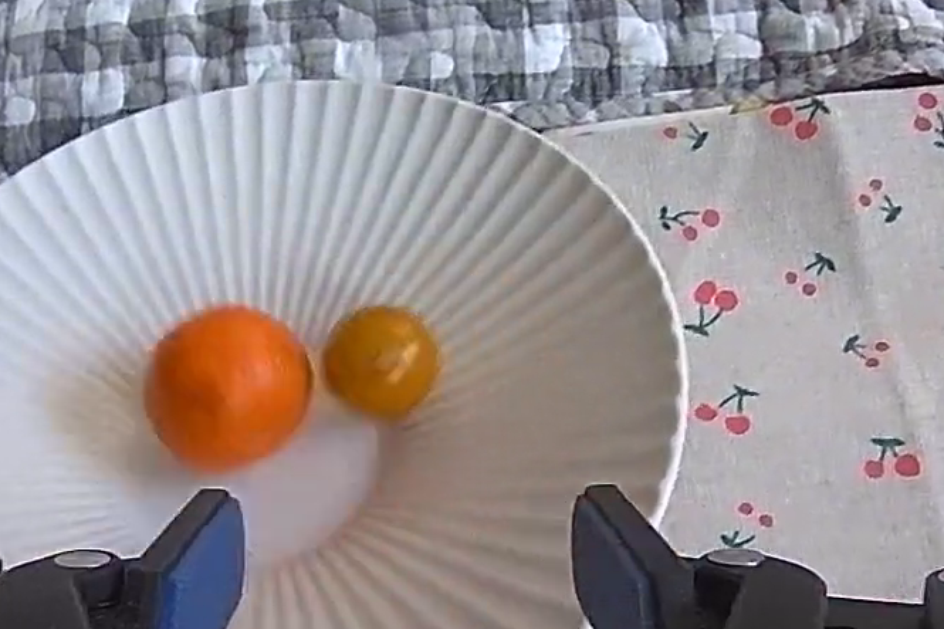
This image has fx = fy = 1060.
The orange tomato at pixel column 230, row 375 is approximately 44 mm in width.
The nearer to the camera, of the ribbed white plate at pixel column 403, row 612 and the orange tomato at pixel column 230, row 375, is the ribbed white plate.
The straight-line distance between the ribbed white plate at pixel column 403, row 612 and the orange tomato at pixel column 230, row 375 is 74 mm.
